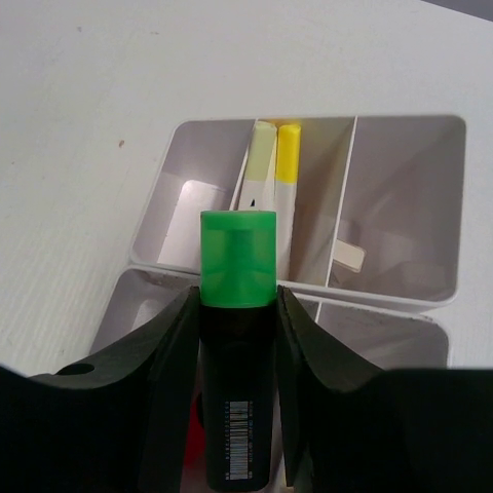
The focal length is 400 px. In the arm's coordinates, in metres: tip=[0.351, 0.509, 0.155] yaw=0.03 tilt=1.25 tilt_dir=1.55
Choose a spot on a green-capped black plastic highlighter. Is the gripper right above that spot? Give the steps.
Green-capped black plastic highlighter: at (237, 253)
Where the gripper would land: (238, 297)
Error right in the picture ≈ -0.003 m
Error up in the picture ≈ 0.009 m
Picture right, in the arm's axes = (cos(yaw), sin(yaw)) = (cos(0.03), sin(0.03)) = (1.000, 0.030)
Picture up, in the arm's axes = (-sin(yaw), cos(yaw)) = (-0.030, 1.000)
Move = error right × picture right + error up × picture up = -0.003 × (1.000, 0.030) + 0.009 × (-0.030, 1.000) = (-0.003, 0.009) m
Goal = tip + move = (0.351, 0.509) + (-0.003, 0.009) = (0.348, 0.518) m
Distance to move = √((-0.003)² + 0.009²) = 0.009 m
Lined up (within 0.02 m)? 0.009 < 0.02, so yes
